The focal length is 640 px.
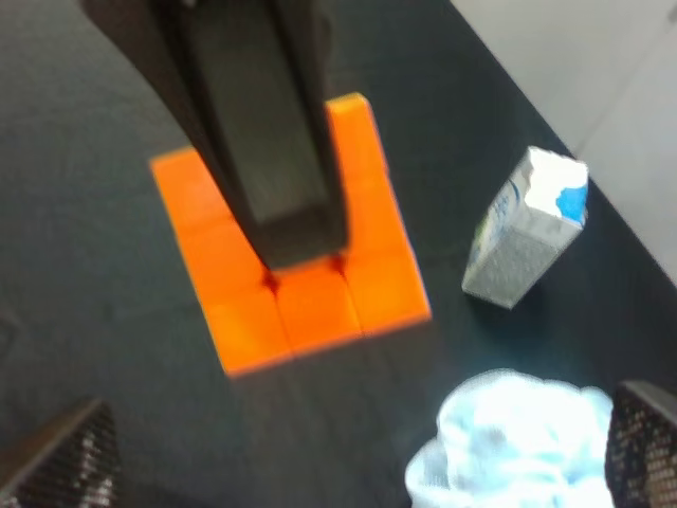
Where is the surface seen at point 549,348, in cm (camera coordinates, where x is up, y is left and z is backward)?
(-7.1, -15.8, -49.2)

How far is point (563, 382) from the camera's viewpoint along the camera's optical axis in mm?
476

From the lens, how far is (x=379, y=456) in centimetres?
41.2

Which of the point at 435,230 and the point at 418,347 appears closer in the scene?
the point at 418,347

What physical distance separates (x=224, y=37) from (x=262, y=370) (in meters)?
0.311

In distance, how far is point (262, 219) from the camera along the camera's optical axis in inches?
5.96

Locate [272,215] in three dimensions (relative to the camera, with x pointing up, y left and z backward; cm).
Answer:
(0.9, 1.6, -15.1)

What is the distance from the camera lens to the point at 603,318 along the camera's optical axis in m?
0.521

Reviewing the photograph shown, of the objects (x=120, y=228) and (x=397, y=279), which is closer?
(x=397, y=279)

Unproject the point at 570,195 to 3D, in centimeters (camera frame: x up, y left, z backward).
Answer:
(3.9, -15.2, -42.8)

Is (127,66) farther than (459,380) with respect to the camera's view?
Yes

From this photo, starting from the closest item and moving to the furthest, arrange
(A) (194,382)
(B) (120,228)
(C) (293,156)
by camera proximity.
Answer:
(C) (293,156)
(A) (194,382)
(B) (120,228)

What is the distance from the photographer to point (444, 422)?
1.199 ft

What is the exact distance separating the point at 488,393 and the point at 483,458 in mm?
35

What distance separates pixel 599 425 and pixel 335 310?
22.9 cm

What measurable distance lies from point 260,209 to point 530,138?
1.741 feet

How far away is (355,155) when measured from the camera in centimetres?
16.3

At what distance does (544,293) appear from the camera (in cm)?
52.1

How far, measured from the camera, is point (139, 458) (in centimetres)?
38.1

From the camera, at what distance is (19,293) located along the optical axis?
16.73 inches

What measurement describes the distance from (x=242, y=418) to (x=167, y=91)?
0.305 m

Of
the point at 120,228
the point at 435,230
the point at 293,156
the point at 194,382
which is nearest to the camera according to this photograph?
the point at 293,156

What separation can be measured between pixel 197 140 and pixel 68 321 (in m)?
0.321
